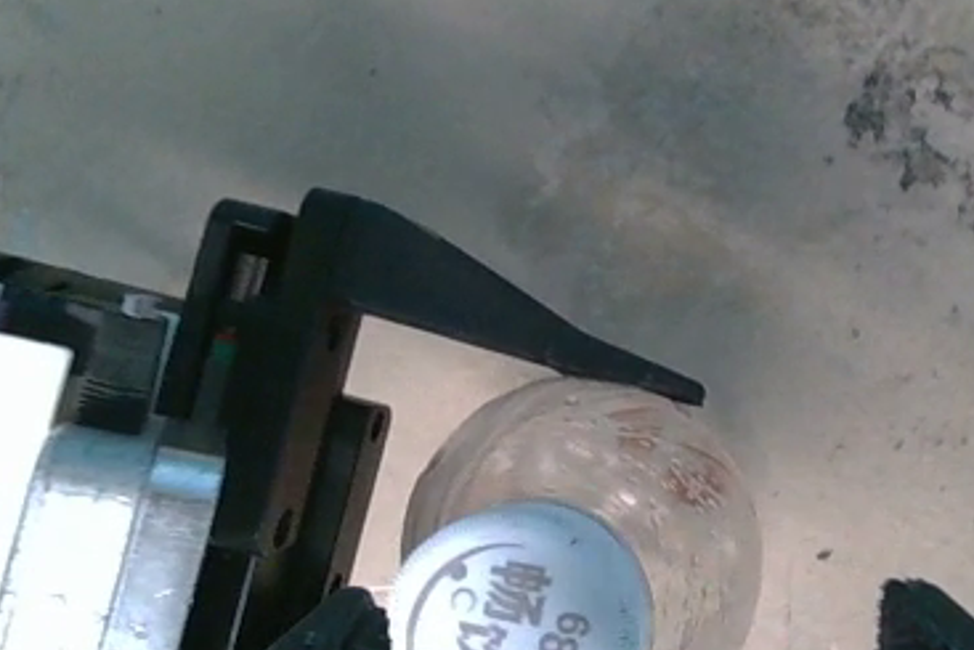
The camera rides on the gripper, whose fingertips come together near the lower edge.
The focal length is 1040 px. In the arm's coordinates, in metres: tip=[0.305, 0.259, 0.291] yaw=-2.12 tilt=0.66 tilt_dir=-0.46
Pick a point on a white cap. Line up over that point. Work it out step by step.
White cap: pixel (521, 643)
Going straight down, the gripper lands at: (652, 602)
Error right in the picture ≈ -0.015 m
Error up in the picture ≈ -0.004 m
Picture right, in the arm's axes = (cos(yaw), sin(yaw)) = (cos(-2.12), sin(-2.12)) = (-0.522, -0.853)
Picture up, in the arm's axes = (-sin(yaw), cos(yaw)) = (0.853, -0.522)
Move = error right × picture right + error up × picture up = -0.015 × (-0.522, -0.853) + (-0.004) × (0.853, -0.522) = (0.004, 0.015) m
Goal = tip + move = (0.305, 0.259) + (0.004, 0.015) = (0.309, 0.274) m
Length of the move = √(0.004² + 0.015²) = 0.016 m
Lined up before the move (within 0.02 m)? 0.016 < 0.02, so yes
